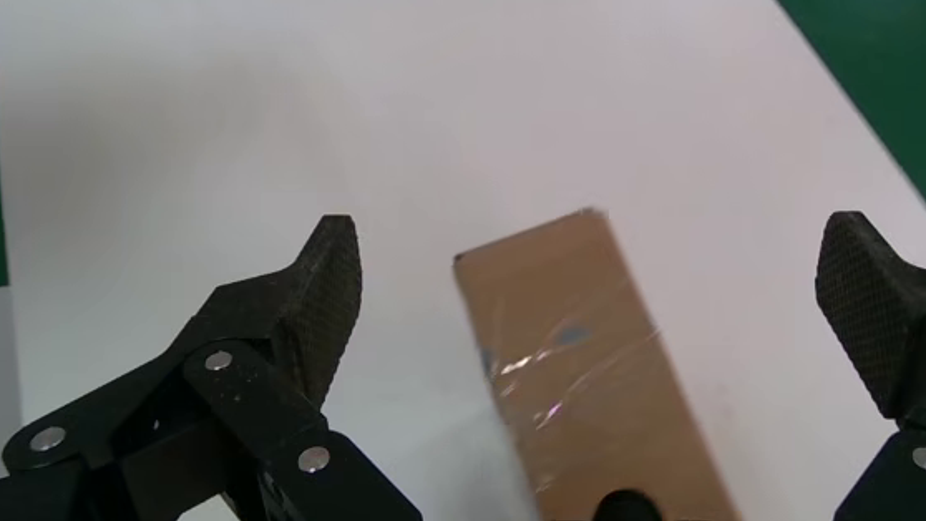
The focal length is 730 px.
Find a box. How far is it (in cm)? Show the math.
Position in the image: (586, 359)
Opposite edges: (509, 434), (670, 363)
Size in the image = sqrt((670 - 509)**2 + (434 - 363)**2) = 176 px
Physical size ~ 5.0 cm
Distance from the camera = focal length * physical size / size in the image = 730 * 5.0 / 176 = 20.7 cm
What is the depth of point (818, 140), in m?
0.53
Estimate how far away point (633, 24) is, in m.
0.58
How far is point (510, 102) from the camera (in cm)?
54.3
